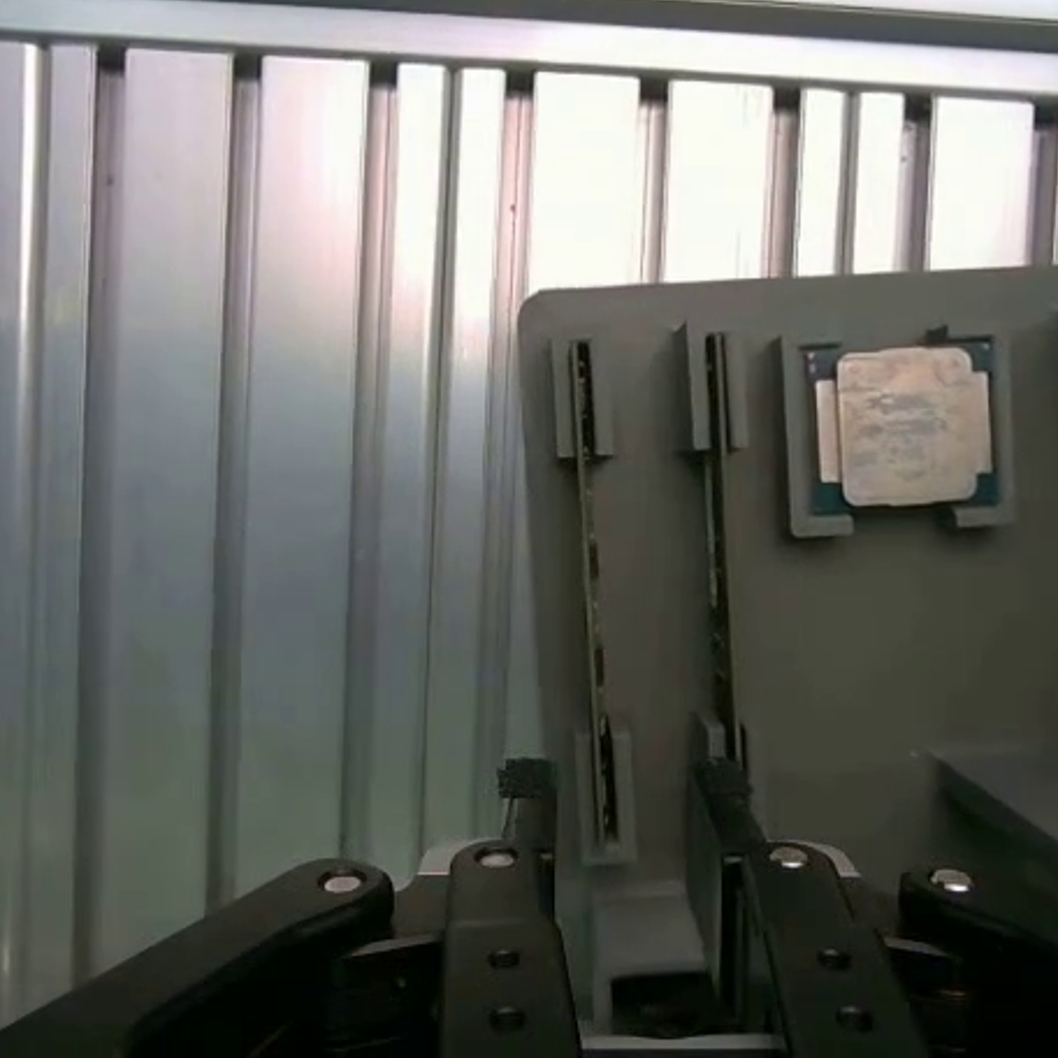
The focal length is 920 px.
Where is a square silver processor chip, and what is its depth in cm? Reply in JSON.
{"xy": [912, 402], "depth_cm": 25.4}
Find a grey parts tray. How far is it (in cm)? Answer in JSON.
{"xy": [878, 639], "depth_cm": 26.8}
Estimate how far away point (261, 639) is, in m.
0.269
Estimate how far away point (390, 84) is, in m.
0.271
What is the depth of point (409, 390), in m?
0.270
